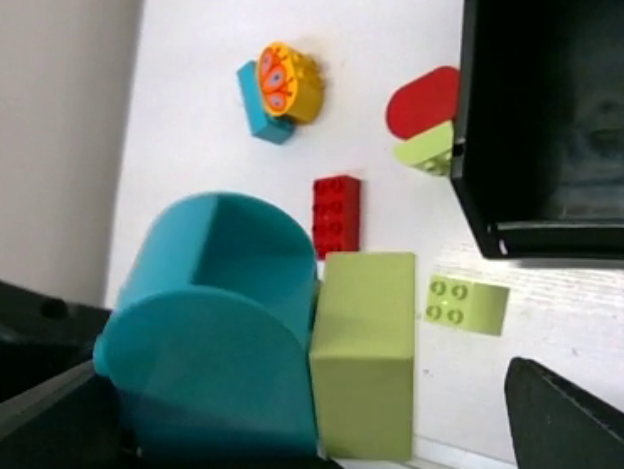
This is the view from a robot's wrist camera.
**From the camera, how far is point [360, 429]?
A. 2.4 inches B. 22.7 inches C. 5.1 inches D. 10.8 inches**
C.

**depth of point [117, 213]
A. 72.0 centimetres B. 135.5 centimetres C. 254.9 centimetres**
A.

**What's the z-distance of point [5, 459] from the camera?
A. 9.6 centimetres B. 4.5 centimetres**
A.

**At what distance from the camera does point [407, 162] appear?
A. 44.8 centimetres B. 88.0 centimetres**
A.

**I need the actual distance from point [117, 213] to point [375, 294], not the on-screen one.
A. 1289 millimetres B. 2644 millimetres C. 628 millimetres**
C.

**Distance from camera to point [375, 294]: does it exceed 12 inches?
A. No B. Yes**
A.

